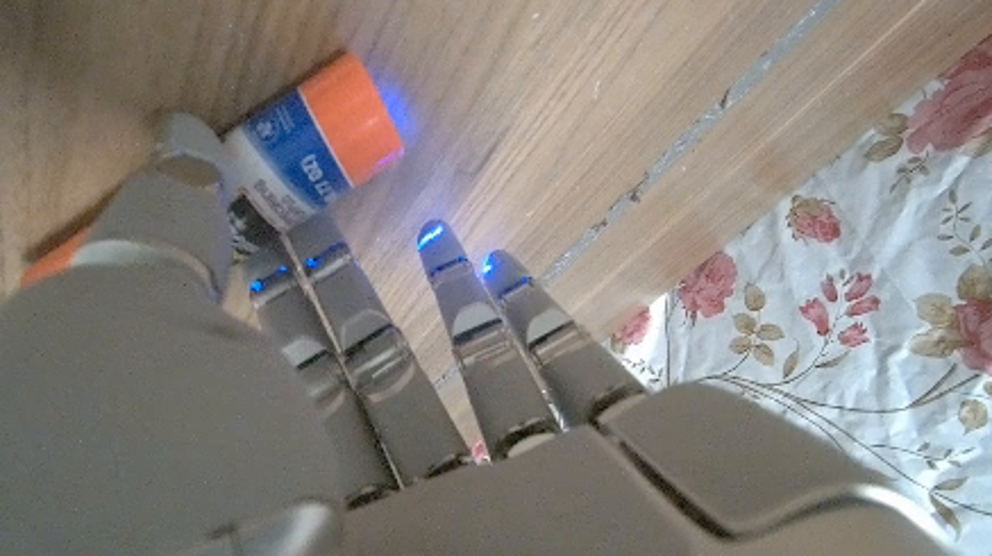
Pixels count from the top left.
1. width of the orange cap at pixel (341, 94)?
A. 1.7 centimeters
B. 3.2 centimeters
A
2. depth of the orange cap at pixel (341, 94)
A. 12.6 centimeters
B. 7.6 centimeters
A
